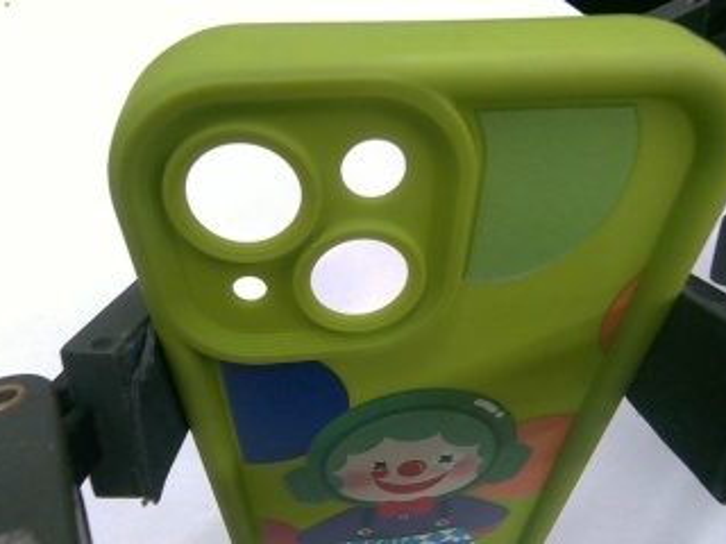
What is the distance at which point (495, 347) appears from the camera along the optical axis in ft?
0.24

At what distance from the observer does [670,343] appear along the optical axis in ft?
0.24

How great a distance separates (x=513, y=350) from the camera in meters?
0.07

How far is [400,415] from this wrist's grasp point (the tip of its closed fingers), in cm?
3.7

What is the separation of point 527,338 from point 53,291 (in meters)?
0.20

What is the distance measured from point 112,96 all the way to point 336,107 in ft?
0.87

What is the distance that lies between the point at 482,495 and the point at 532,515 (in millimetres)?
18

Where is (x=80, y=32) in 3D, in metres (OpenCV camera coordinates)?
(-0.168, -0.142, 0.288)

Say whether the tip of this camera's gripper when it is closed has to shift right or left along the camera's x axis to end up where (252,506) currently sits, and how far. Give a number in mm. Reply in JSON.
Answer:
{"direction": "left", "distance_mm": 30}

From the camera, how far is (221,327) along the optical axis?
0.07m

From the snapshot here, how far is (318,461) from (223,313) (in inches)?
1.41

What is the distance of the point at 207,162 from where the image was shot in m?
0.26

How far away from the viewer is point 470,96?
0.05 meters

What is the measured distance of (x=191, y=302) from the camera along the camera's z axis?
0.07m

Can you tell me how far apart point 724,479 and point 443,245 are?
4.8 centimetres

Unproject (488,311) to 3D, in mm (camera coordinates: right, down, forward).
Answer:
(17, 5, 68)

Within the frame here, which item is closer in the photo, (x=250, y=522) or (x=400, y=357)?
(x=400, y=357)

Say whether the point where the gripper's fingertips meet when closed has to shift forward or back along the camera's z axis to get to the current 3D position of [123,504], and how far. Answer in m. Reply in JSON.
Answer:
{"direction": "forward", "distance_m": 0.058}

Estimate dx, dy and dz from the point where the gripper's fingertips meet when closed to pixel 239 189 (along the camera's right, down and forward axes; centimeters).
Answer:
(-7.2, -5.1, 14.2)

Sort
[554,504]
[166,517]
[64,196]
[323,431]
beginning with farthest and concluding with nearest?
[64,196]
[166,517]
[554,504]
[323,431]

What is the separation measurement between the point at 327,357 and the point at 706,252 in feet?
1.06

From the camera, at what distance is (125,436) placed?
6.7 centimetres

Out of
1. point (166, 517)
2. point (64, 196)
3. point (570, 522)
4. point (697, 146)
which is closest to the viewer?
point (697, 146)

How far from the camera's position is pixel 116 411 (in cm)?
6.6

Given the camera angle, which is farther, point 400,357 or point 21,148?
point 21,148

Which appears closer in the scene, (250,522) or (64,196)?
(250,522)

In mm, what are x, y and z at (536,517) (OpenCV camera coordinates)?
(38, 55, 109)
